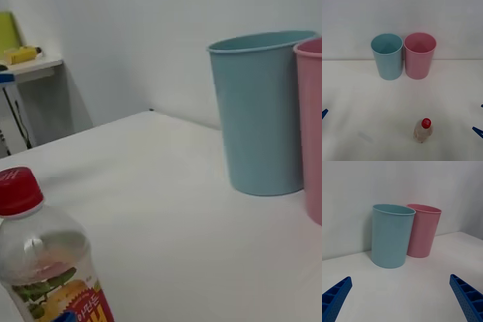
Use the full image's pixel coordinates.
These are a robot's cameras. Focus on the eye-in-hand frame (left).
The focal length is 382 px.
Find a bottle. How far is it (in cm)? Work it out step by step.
Location: (57, 285)
Opposite edges: (15, 304), (91, 257)
Size in pixels = √((91 − 15)² + (304 − 257)²) = 89 px
Physical size ≈ 6.2 cm
Depth = focal length × physical size / size in pixels = 382 × 6.2 / 89 = 26.6 cm
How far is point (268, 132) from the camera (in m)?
0.552
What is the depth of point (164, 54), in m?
0.980
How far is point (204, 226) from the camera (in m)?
0.555
